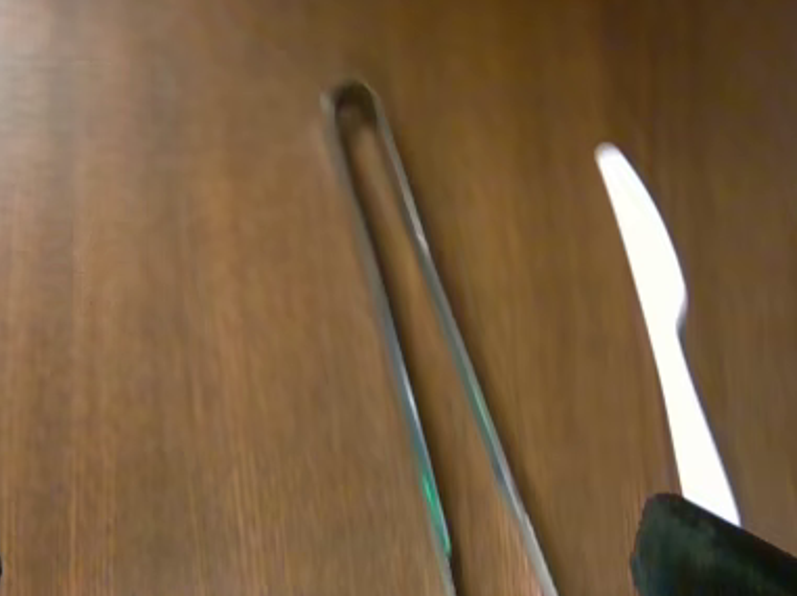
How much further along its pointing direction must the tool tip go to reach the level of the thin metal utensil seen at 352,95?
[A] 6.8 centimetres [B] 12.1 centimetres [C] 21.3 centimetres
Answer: [C] 21.3 centimetres
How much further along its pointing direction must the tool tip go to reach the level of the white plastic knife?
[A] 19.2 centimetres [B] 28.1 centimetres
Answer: [A] 19.2 centimetres
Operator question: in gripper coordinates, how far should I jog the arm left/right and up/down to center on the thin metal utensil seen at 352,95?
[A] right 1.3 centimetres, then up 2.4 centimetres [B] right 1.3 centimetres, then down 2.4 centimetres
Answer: [A] right 1.3 centimetres, then up 2.4 centimetres
